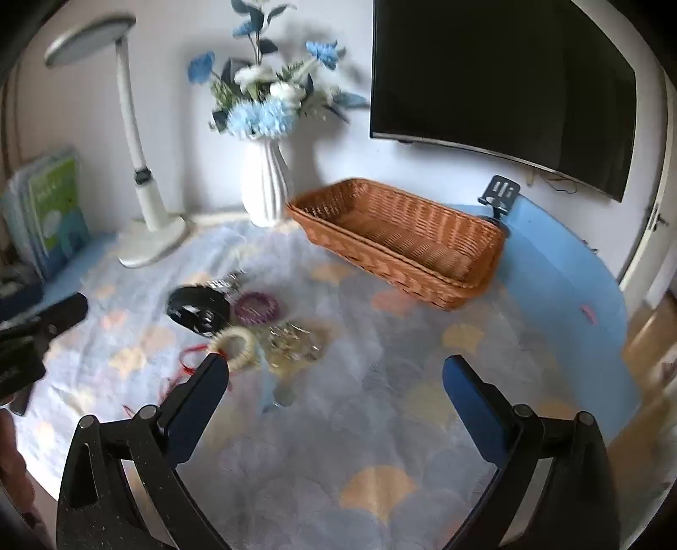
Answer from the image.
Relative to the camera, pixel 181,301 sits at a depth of 22.0 cm.
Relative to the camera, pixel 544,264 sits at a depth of 38.4 cm.
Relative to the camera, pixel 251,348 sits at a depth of 23.4 cm.
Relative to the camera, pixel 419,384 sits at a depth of 21.6 cm.
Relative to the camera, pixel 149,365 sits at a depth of 21.8 cm.
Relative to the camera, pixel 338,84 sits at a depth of 39.3 cm.
